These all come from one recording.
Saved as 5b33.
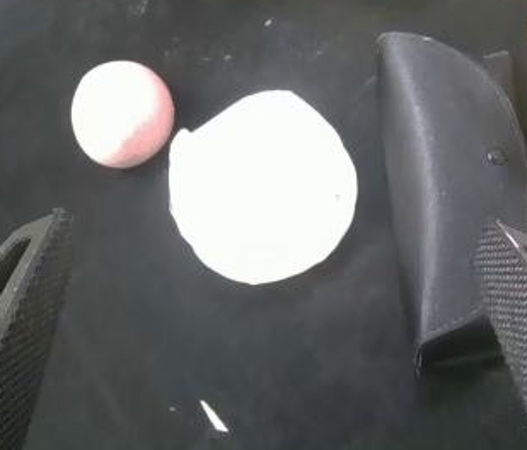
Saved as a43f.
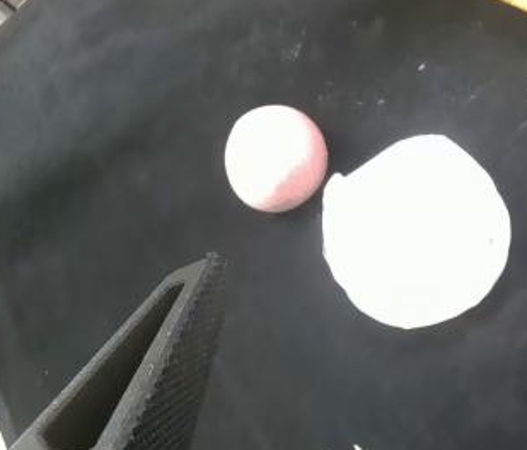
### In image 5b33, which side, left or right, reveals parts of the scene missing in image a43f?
right

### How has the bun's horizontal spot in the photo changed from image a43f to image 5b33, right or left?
left

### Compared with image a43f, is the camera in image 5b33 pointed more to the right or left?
right

